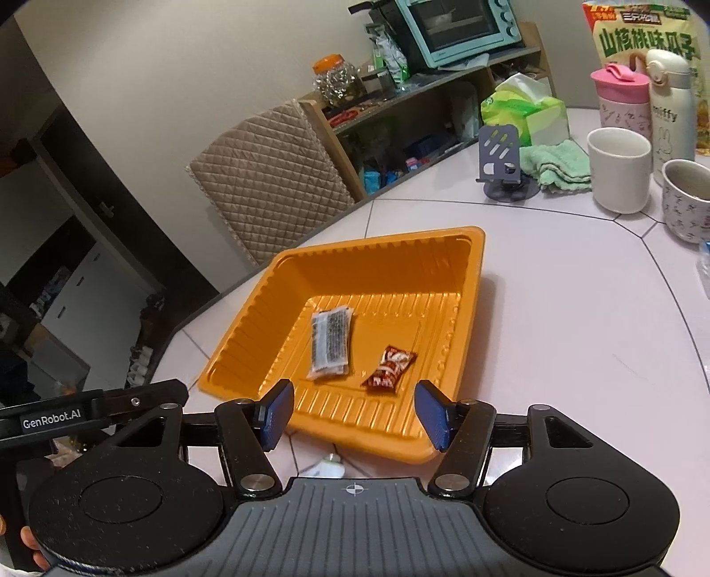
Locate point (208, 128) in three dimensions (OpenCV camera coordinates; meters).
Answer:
(-0.560, -0.682, 1.050)

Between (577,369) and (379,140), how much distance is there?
125.2cm

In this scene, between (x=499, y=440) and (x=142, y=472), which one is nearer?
(x=142, y=472)

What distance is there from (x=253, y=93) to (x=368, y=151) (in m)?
0.518

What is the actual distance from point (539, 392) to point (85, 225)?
3.348 metres

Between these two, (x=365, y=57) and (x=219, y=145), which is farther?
(x=365, y=57)

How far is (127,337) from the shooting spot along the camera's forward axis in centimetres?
222.7

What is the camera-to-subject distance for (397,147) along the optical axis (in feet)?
4.132

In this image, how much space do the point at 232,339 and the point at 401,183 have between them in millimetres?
395

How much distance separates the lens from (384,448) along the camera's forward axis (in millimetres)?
200

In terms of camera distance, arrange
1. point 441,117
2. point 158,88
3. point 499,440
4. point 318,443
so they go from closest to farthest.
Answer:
point 499,440 < point 318,443 < point 158,88 < point 441,117

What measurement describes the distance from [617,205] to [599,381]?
22.2cm

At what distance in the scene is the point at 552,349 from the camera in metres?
0.253

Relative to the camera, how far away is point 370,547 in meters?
0.041

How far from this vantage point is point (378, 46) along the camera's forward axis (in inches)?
36.55

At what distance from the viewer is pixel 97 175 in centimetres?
209.6

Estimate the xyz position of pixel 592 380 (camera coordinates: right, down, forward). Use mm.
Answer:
(194, 60, 216)

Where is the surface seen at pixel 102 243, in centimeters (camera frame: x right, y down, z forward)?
(-231.8, -58.8, 235.4)

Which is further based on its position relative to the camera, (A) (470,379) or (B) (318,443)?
(B) (318,443)

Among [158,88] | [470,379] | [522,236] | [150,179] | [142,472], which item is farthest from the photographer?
[150,179]

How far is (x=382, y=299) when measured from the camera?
38.7 cm

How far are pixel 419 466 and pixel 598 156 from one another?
0.364 metres

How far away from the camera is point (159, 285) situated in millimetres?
2867
